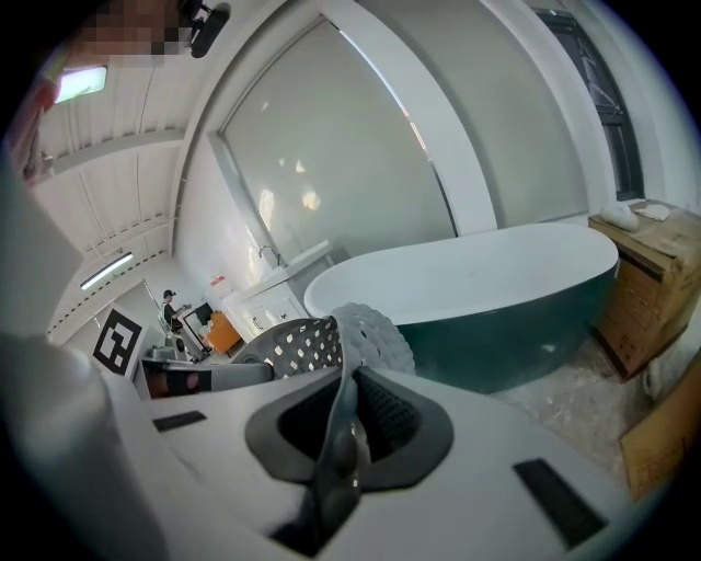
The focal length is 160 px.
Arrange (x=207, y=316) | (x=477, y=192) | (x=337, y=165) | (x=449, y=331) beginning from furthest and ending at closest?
(x=207, y=316), (x=337, y=165), (x=477, y=192), (x=449, y=331)

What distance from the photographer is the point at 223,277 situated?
2.063 metres

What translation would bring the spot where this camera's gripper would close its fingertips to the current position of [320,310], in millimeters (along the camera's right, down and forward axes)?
(-101, 28, 447)

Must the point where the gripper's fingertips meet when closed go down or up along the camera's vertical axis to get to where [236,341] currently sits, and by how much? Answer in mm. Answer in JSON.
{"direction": "down", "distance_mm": 978}

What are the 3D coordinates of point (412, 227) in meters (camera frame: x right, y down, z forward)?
(0.416, -0.410, 1.067)

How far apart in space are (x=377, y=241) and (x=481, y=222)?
0.705m

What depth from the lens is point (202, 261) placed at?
7.824ft

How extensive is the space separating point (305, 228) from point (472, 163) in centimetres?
130.2

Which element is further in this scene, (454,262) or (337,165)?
(337,165)

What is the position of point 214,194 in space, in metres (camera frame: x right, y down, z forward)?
(-1.586, -1.063, 1.431)

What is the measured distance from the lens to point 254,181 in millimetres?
1337

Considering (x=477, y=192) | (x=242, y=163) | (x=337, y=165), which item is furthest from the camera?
(x=242, y=163)

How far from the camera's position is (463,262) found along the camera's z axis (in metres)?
0.797

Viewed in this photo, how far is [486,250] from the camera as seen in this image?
2.374ft

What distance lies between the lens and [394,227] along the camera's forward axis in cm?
111.3

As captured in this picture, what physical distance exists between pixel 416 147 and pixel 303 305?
1177mm

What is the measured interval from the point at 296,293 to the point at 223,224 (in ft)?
5.228

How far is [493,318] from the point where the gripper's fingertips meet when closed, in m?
0.396

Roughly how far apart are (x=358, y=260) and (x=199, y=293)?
4.666 meters

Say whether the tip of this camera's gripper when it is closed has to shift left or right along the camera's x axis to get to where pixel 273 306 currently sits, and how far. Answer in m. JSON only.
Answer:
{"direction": "left", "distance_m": 0.515}

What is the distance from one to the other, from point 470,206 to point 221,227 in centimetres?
242.1

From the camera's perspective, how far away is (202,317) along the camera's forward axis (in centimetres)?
355.7

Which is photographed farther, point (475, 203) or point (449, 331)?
point (475, 203)

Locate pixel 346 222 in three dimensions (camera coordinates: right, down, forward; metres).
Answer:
(-0.041, -0.494, 1.232)

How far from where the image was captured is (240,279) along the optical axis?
6.639 ft

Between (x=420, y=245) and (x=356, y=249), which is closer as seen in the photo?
(x=420, y=245)

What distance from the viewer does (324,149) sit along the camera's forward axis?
0.990 m
